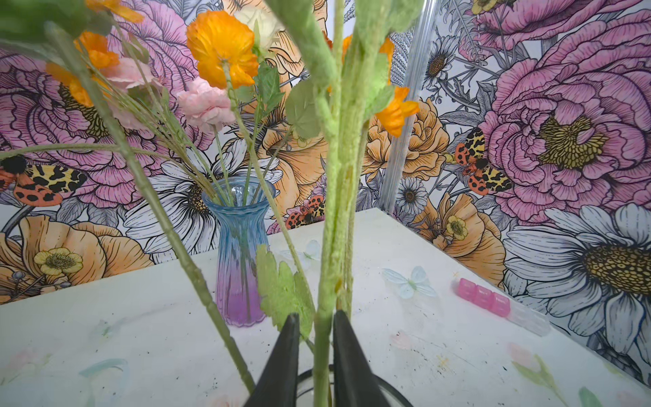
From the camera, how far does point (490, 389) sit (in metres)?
0.331

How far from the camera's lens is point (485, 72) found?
52.9 cm

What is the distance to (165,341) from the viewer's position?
0.358 metres

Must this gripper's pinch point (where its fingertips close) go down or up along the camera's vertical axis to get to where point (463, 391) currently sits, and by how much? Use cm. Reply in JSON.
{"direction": "down", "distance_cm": 21.1}

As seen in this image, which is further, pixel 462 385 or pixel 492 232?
pixel 492 232

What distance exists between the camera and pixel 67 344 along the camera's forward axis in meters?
0.342

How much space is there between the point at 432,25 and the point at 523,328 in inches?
27.05

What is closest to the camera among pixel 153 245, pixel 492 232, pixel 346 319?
pixel 346 319

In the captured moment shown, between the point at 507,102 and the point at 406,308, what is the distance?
47.3cm

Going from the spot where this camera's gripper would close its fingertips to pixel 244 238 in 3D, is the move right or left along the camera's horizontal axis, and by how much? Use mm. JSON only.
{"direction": "left", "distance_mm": 105}

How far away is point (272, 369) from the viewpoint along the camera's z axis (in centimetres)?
6.6

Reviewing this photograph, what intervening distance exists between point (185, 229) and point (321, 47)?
556mm

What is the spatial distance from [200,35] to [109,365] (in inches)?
16.62

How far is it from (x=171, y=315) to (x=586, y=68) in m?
0.831

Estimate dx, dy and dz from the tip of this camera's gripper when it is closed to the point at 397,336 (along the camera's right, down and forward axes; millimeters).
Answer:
(139, 174, 298)

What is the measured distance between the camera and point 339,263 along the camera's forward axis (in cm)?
9.3

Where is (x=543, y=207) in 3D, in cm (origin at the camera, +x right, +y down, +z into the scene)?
(47.5, 2.3, 47.8)

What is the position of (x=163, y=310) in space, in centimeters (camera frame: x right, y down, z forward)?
(-27.1, 18.9, 40.2)

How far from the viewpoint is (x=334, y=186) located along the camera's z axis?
0.290 feet

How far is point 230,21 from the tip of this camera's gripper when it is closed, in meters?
0.229

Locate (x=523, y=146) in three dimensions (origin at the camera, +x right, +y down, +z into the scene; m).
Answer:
(0.445, -0.100, 0.490)

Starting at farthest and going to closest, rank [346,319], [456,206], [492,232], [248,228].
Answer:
[456,206], [492,232], [248,228], [346,319]

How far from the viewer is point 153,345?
1.147 feet

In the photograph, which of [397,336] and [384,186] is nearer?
[397,336]

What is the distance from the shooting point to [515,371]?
0.357 meters

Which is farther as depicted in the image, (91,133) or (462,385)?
(91,133)

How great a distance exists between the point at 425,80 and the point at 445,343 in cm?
61.7
